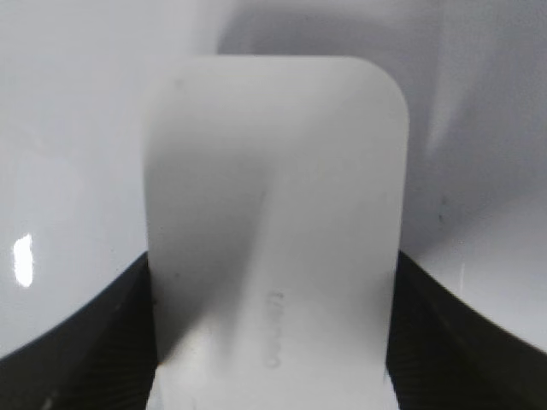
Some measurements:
- Could you check which is nearer to the camera, pixel (x=180, y=215) or pixel (x=400, y=79)?
= pixel (x=180, y=215)
- Let me check the distance from pixel (x=164, y=145) to pixel (x=224, y=254). Report lengths in centimeters. Roughly is fine. Just the number.
= 3
- How much distance separates the camera from pixel (x=240, y=155), in centimeters? Roughly is fine. Just the number.
= 9
- Please give distance of pixel (x=273, y=272) from pixel (x=400, y=79). Report lengths in centimeters. Roughly is fine. Just the number.
= 7
- Under 15 cm from the camera, pixel (x=171, y=131)?
= Yep.
